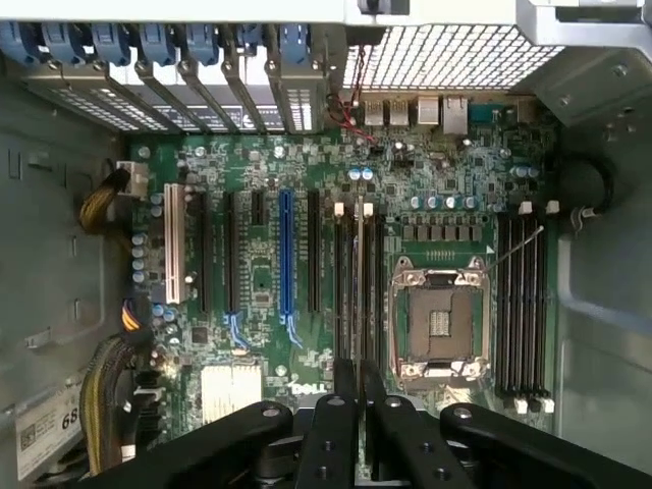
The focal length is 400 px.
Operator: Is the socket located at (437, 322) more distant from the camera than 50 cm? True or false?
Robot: False.
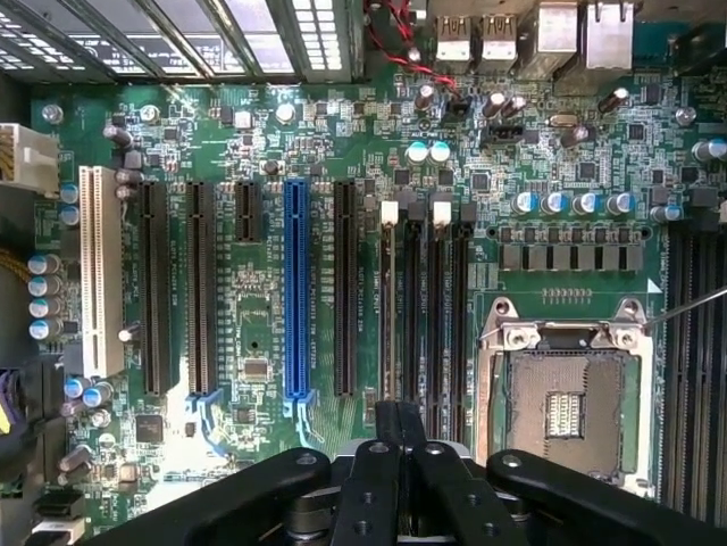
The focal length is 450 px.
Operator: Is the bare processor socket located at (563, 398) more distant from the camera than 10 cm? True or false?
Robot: True.
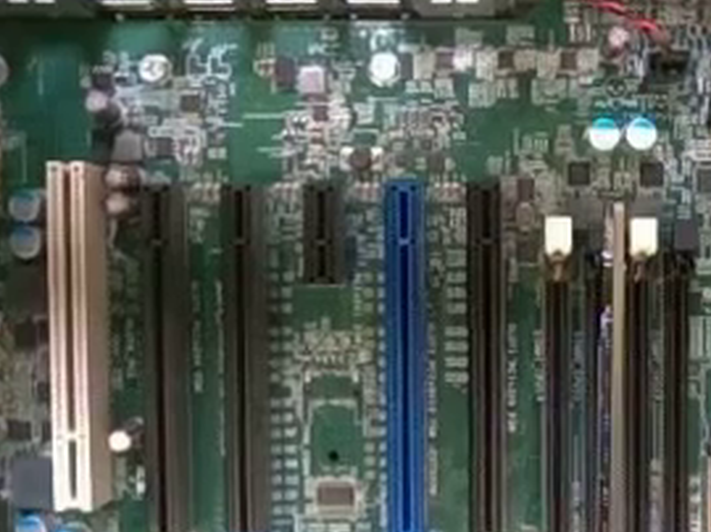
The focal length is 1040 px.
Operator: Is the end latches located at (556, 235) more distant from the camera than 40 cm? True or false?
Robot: False.
